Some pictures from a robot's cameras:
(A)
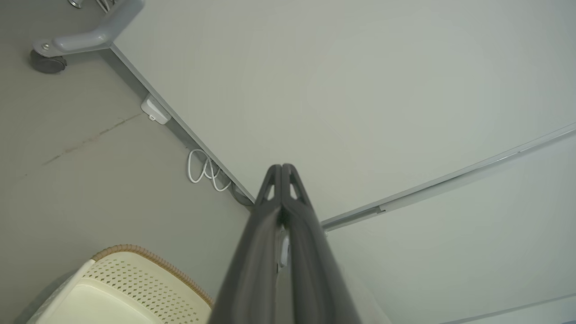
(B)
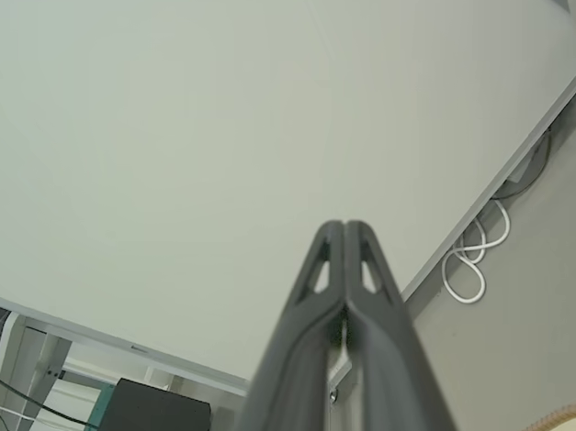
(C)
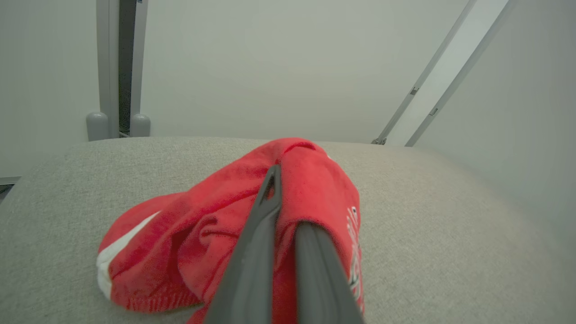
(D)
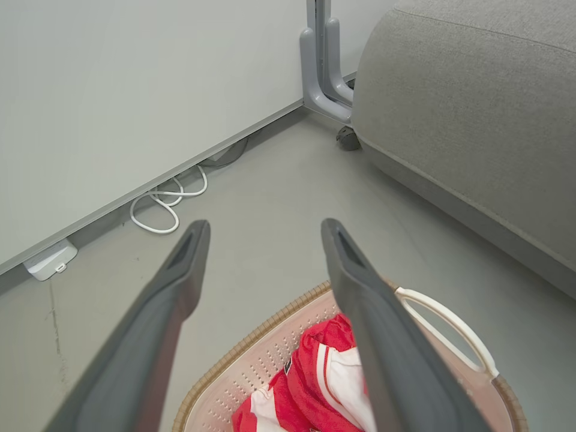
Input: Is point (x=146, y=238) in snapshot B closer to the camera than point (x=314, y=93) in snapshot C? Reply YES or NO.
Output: NO.
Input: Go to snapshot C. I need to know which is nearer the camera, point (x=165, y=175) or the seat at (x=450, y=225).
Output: Point (x=165, y=175).
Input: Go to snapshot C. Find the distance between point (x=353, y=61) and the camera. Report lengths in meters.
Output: 0.735 meters.
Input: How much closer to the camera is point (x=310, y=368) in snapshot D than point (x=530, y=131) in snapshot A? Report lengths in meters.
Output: 0.313 meters.
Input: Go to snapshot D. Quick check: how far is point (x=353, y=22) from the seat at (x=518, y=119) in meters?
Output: 0.557 meters.
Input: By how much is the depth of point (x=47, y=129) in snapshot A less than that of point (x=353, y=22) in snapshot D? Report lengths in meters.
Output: 0.270 meters.
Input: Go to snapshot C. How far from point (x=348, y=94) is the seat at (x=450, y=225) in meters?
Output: 0.615 meters.
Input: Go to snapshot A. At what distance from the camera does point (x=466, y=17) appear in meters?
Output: 0.537 meters.
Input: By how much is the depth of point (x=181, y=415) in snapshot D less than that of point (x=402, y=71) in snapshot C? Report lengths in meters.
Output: 0.639 meters.
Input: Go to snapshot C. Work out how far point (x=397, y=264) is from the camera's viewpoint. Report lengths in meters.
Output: 0.217 meters.
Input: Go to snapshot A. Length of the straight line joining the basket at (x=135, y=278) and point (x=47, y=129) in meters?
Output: 0.383 meters.
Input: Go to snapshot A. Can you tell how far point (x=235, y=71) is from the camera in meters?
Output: 0.649 meters.
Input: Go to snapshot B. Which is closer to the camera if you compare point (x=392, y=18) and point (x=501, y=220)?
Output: Point (x=392, y=18).
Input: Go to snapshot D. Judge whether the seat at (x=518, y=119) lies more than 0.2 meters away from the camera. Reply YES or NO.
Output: YES.
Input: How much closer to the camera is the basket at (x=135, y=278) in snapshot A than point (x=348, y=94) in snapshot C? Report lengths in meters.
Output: 0.412 meters.
